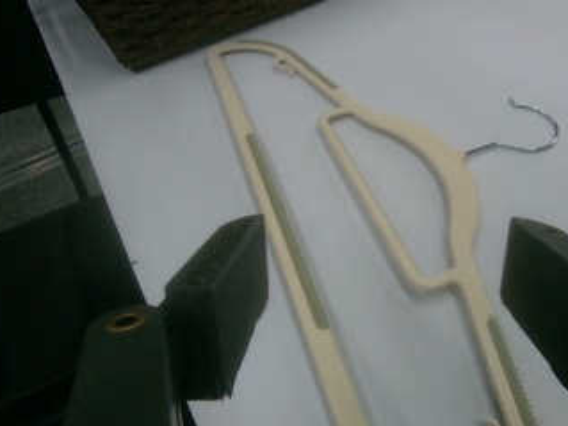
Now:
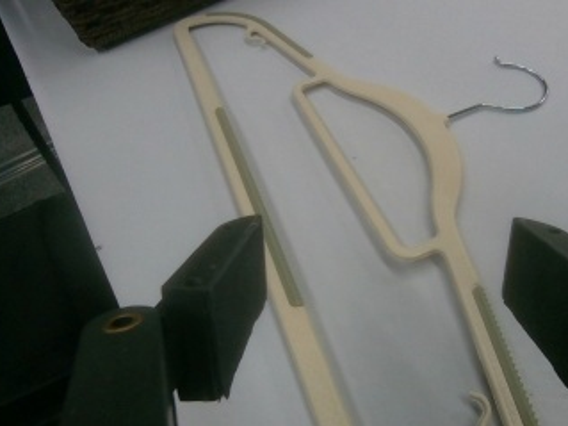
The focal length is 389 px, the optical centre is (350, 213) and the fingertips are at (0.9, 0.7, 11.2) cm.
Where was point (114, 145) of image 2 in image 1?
[149, 163]
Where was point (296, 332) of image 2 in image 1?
[322, 354]
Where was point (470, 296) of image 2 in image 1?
[485, 327]
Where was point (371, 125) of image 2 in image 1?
[392, 157]
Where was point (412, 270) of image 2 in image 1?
[430, 299]
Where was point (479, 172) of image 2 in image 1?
[494, 207]
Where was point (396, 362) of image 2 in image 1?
[414, 386]
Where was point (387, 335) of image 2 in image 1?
[406, 361]
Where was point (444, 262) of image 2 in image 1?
[460, 293]
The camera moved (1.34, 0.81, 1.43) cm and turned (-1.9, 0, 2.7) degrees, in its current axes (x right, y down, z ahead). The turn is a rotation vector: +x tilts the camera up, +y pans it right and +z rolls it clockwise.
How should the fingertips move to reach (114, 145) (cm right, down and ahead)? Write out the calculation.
Match in image 1: (149, 163)
Lens distortion: small
Without the rotation = (149, 163) rotated by (1.9, 0, -2.7) degrees = (146, 159)
Disparity in x = 146 − 114 = 32 px
Pixels from centre = 146 − 350 = -204 px
Depth = (focal length × move right − pixels from centre × move ahead) / disparity = (389 × 1.34 − (-204) × 1.43) / 32 = (521.26 − (-291.72)) / 32 = 812.98 / 32 = 25.4 cm
Right of the camera = (x − centre x) × depth / focal length = (114 − 350) × 25.4 / 389 = -15.4 cm
Down from the camera = (y − centre y) × depth / focal length = (145 − 213) × 25.4 / 389 = -4.4 cm
Offset = (right, down, depth) − fingertips = (-15.4, -4.4, 25.4) − (0.9, 0.7, 11.2) = (-16.3, -5.1, 14.2) cm
Between the fingers? no
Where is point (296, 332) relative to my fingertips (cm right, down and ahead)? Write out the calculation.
Match in image 1: (322, 354)
Lens distortion: small
Without the rotation = (322, 354) rotated by (1.9, 0, -2.7) degrees = (329, 341)
Disparity in x = 329 − 296 = 33 px
Pixels from centre = 329 − 350 = -21 px
Depth = (focal length × move right − pixels from centre × move ahead) / disparity = (389 × 1.34 − (-21) × 1.43) / 33 = (521.26 − (-30.03)) / 33 = 551.29 / 33 = 16.7 cm
Right of the camera = (x − centre x) × depth / focal length = (296 − 350) × 16.7 / 389 = -2.3 cm
Down from the camera = (y − centre y) × depth / focal length = (332 − 213) × 16.7 / 389 = 5.1 cm
Offset = (right, down, depth) − fingertips = (-2.3, 5.1, 16.7) − (0.9, 0.7, 11.2) = (-3.2, 4.4, 5.5) cm
Between the fingers? no
